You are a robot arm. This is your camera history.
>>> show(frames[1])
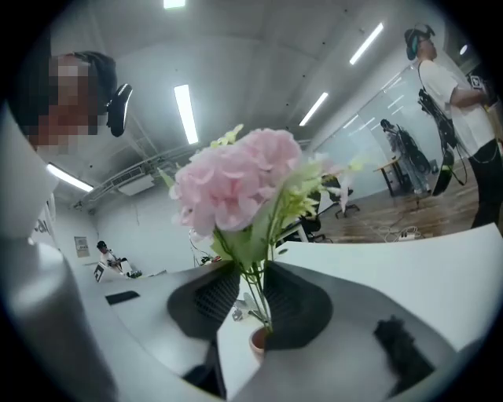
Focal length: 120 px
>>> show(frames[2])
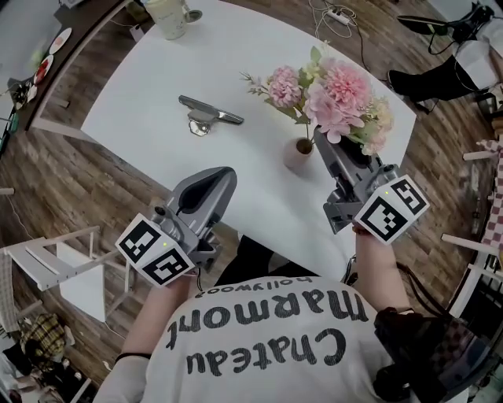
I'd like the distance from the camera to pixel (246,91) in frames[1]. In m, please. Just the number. 2.25
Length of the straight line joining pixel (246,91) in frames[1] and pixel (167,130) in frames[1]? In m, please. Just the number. 2.08
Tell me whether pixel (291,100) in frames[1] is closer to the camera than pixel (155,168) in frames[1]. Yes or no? No.
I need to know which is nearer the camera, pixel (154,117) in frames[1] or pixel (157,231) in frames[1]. pixel (154,117) in frames[1]
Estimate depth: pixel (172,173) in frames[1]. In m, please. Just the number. 2.54
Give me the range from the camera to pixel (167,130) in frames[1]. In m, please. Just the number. 2.14
